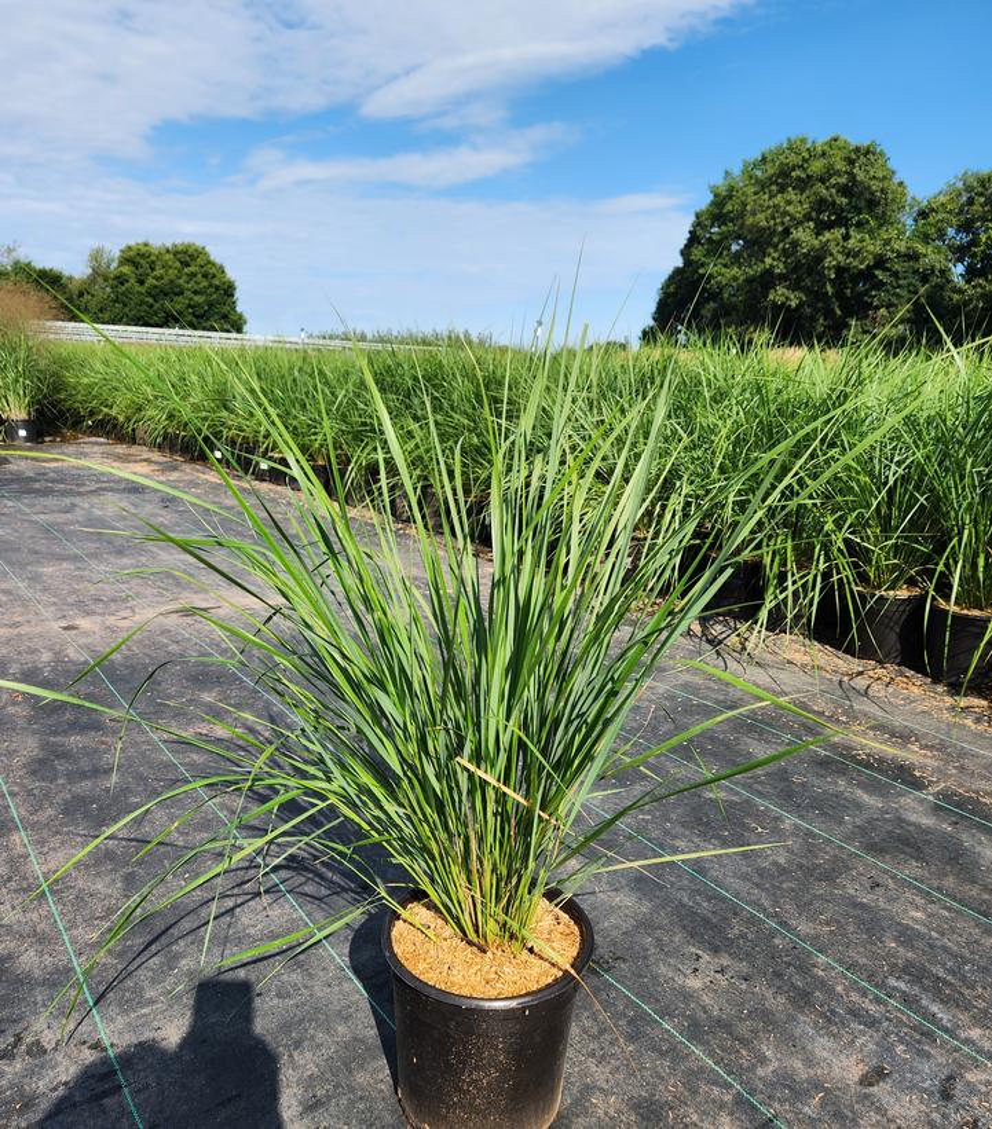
The pot rim at pixel 502,1000 lies at roughly 1.52 meters from the camera.
From the viewpoint of this photo, the black plastic nursery pot at pixel 882,626 is 3.08 meters away.
Taking depth into account, the black plastic nursery pot at pixel 882,626 and the potted ornamental grass at pixel 878,554 are 0.21 meters apart.
